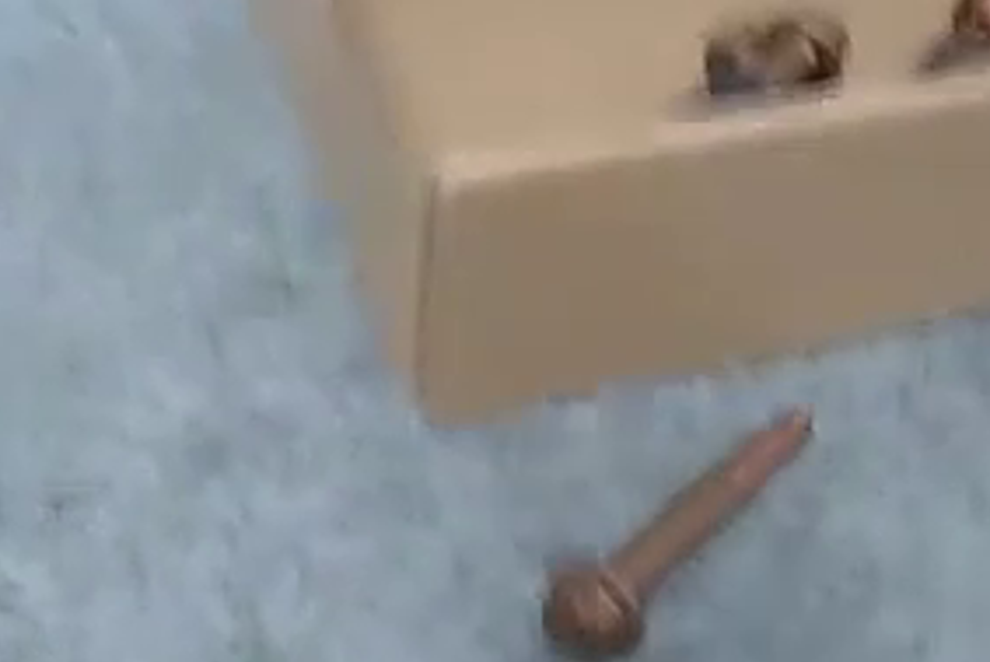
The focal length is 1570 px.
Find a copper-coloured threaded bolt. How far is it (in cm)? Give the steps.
Position in the image: (764, 54)
Edge pixels: (705, 63), (847, 46)
Apparent span = √((847 − 705)² + (63 − 46)²) = 143 px
True span ≈ 3.3 cm
Distance from the camera = focal length × true span / apparent span = 1570 × 3.3 / 143 = 36.2 cm
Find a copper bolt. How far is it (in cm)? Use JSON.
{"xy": [592, 611], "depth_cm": 27.6}
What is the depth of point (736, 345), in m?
0.325
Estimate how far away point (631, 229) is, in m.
0.291
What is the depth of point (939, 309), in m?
0.340
